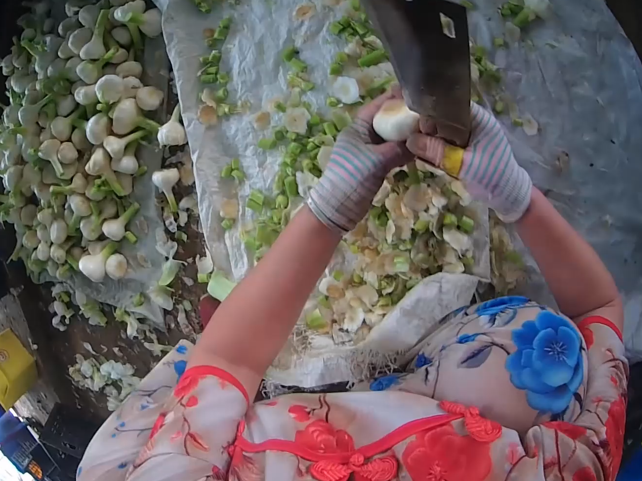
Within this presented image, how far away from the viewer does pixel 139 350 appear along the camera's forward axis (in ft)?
2.29

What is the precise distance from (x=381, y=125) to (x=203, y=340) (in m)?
0.26

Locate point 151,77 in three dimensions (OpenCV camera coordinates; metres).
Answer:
(-0.299, -0.319, 0.437)

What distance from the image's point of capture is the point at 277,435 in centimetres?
18.1

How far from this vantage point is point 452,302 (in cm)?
43.6

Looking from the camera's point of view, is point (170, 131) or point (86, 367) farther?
point (86, 367)

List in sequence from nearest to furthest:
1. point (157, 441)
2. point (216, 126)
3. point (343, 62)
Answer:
1. point (157, 441)
2. point (343, 62)
3. point (216, 126)

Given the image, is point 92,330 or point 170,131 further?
point 92,330

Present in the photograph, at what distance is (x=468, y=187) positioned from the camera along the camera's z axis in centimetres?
22.1

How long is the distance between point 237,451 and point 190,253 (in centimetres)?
44.9

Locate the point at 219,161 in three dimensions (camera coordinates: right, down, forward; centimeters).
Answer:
(-16.7, -13.6, 47.6)

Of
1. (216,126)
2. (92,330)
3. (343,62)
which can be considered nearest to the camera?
(343,62)

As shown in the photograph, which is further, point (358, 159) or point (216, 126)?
point (216, 126)

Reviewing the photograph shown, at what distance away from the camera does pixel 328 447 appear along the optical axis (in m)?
0.18

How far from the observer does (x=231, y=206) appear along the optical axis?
502 mm

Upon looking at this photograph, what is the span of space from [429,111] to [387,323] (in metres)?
0.30

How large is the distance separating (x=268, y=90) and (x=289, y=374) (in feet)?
1.52

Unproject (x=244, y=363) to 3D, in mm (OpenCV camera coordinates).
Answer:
(-72, 120, 267)

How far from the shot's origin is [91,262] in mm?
500

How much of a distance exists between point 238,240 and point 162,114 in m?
0.28

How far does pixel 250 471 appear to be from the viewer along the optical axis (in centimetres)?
15.8

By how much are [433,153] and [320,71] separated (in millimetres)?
277

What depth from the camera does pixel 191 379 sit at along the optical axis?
0.23 m
